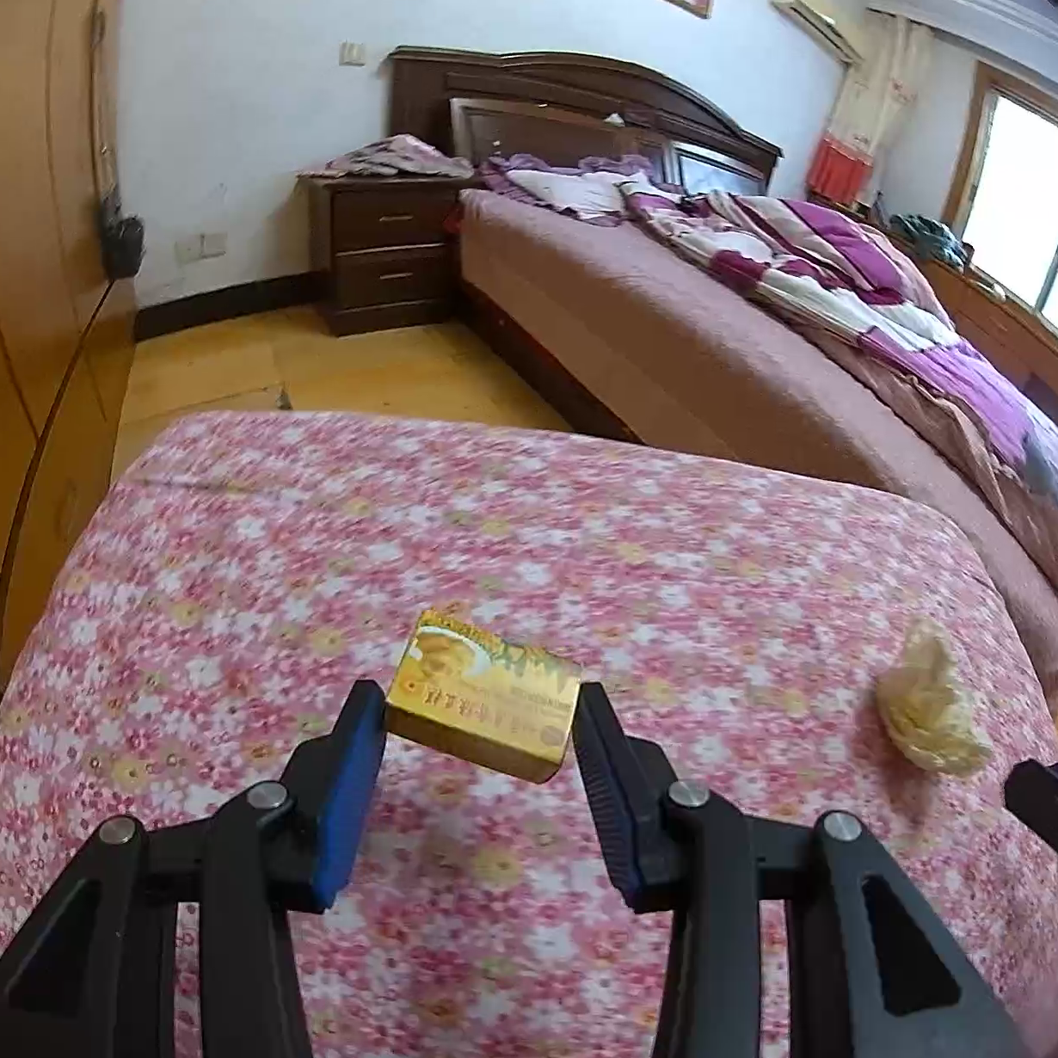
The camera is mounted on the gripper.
Input: From this photo, how wide is the small gold box near (492, 703)?
Options: 11 mm | 28 mm | 45 mm | 17 mm
Output: 28 mm
Input: Nearer to camera: the small gold box near (492, 703), or the dark nightstand near (383, 249)?
Options: the dark nightstand | the small gold box
Output: the small gold box
Input: Estimate the physical length of the small gold box near (492, 703) from the picture.
Options: 81 mm | 39 mm | 340 mm | 165 mm
Output: 39 mm
Input: Could you tell me how far apart the dark nightstand near (383, 249) and the small gold box near (492, 703) really are?
Options: 1619 mm | 1126 mm
Output: 1619 mm
